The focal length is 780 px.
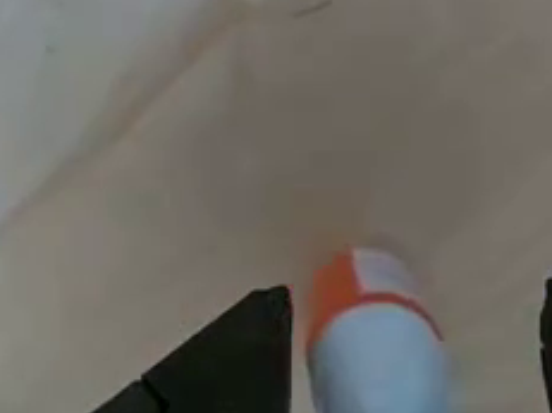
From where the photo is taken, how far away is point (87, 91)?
0.393 ft

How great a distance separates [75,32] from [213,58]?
0.021 metres

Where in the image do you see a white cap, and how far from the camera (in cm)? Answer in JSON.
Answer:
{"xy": [369, 373], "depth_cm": 9.4}

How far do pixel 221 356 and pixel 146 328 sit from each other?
0.050 meters

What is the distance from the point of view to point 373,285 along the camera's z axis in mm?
107

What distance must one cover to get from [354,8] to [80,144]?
0.154 feet

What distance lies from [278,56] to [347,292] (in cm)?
3.7

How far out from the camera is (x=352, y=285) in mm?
108

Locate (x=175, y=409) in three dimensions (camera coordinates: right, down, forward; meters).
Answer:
(-0.009, 0.018, 0.070)

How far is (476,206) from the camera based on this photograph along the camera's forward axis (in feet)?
0.399

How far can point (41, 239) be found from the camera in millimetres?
126

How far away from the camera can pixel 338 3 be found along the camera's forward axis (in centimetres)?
11.4

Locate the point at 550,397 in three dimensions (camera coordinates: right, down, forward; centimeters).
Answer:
(3.6, 2.5, 10.0)

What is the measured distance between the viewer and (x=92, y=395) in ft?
0.435

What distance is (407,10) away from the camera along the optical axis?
0.114 meters
